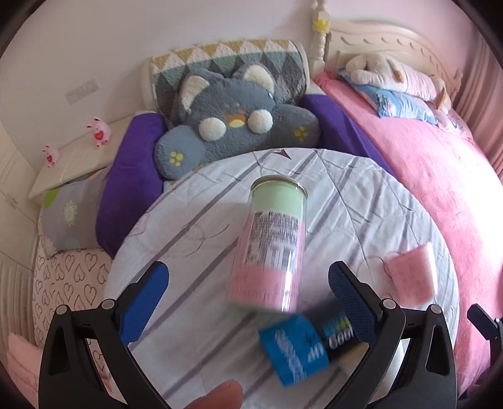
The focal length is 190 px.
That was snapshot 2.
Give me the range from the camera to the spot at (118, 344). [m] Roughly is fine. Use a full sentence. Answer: Looking through the camera, the spot at (118, 344) is about 0.04 metres away.
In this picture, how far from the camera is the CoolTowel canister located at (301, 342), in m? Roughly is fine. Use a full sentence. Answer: Measured from the camera, the CoolTowel canister located at (301, 342) is 0.12 metres away.
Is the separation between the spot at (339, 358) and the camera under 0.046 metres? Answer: Nope
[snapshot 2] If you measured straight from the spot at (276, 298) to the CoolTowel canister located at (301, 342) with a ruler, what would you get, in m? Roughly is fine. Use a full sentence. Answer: The spot at (276, 298) and the CoolTowel canister located at (301, 342) are 0.04 metres apart.
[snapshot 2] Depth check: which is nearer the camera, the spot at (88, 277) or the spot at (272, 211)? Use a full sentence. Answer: Looking at the spot at (88, 277) and the spot at (272, 211), the camera sits closer to the spot at (272, 211).
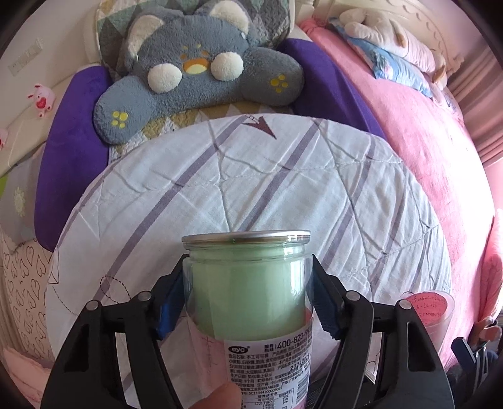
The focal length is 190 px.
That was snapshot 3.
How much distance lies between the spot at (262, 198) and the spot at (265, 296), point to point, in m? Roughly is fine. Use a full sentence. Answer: From the spot at (262, 198) to the spot at (265, 296) it is 0.09 metres.
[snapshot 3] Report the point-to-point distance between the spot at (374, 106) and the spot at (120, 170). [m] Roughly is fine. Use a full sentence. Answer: From the spot at (374, 106) to the spot at (120, 170) it is 0.64 metres.
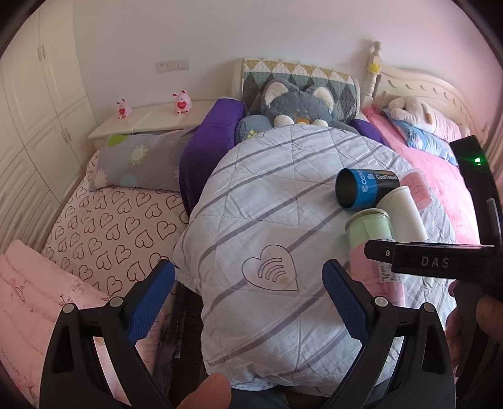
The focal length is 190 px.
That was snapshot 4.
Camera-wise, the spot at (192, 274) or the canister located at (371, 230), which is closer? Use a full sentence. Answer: Between the spot at (192, 274) and the canister located at (371, 230), the one more in the foreground is the canister located at (371, 230).
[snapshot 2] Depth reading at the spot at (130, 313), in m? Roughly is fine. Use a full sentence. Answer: The estimated depth of the spot at (130, 313) from the camera is 0.06 metres.
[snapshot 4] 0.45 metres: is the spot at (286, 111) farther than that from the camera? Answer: Yep
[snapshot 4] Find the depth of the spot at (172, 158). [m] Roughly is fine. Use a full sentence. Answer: The spot at (172, 158) has a depth from the camera of 0.85 metres.
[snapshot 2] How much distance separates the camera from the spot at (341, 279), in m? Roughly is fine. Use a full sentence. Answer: Measured from the camera, the spot at (341, 279) is 0.09 metres away.
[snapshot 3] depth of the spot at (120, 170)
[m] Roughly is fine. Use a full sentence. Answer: Seen from the camera, the spot at (120, 170) lies at a depth of 0.14 metres.
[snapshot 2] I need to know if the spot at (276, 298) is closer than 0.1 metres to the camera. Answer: Nope
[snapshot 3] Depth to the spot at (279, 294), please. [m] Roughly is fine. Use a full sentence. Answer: From the look of it, the spot at (279, 294) is 0.07 metres from the camera.
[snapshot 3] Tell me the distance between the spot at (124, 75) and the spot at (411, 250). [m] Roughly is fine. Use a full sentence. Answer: Taking depth into account, the spot at (124, 75) and the spot at (411, 250) are 0.78 metres apart.
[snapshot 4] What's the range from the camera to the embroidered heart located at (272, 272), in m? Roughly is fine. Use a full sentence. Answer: The distance from the camera to the embroidered heart located at (272, 272) is 0.22 metres.
